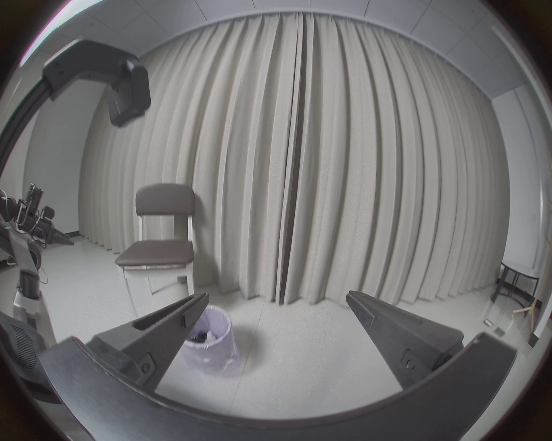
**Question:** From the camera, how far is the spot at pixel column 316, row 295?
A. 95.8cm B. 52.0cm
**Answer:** A

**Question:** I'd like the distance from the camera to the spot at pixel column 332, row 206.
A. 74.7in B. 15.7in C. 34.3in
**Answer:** C

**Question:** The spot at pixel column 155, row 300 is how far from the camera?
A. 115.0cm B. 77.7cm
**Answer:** B

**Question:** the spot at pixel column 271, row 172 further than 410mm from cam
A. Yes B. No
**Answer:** A

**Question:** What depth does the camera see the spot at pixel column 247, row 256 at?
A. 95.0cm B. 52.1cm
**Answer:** A

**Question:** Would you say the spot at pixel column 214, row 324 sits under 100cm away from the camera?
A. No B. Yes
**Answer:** B

